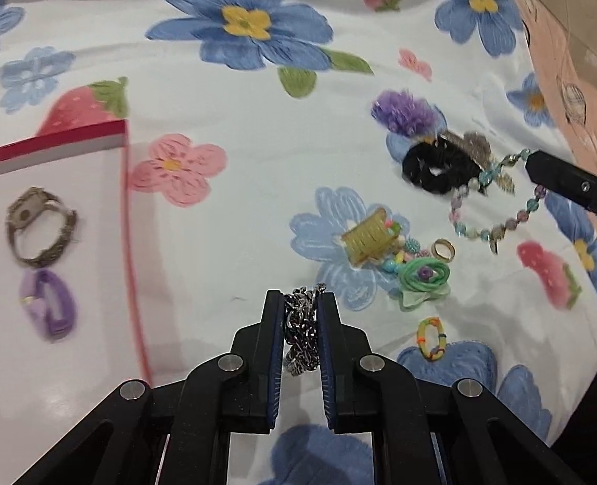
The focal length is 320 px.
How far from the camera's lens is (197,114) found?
285 mm

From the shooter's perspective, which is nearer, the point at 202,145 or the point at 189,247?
the point at 189,247

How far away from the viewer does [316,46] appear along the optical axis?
1.373 ft

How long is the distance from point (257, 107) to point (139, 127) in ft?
0.402

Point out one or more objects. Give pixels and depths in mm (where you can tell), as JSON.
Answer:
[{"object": "floral bedsheet", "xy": [262, 149], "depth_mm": 283}, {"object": "watch", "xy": [39, 232], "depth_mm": 189}, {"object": "beaded bracelet", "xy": [496, 232]}, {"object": "red tray", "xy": [121, 201], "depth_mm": 222}, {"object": "purple band", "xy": [49, 305]}, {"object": "silver chain", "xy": [301, 336]}]

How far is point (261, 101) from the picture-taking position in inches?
12.47

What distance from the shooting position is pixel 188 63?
31.9 cm

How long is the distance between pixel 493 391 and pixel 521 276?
13.8cm

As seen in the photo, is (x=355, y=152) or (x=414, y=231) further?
(x=355, y=152)

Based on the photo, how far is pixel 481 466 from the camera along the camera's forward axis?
44 millimetres

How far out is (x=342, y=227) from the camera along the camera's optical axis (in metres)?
0.258

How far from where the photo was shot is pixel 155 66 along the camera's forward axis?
0.989 feet

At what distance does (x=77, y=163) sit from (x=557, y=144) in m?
0.743

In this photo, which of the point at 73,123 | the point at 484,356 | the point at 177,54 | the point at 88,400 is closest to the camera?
the point at 88,400

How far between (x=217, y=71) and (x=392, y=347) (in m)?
0.333

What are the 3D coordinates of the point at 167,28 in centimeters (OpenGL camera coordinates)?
(-18.1, 28.8, -34.0)

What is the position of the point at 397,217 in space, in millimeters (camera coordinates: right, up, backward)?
(89, 22, -280)

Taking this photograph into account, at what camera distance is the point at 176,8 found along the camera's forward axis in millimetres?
351
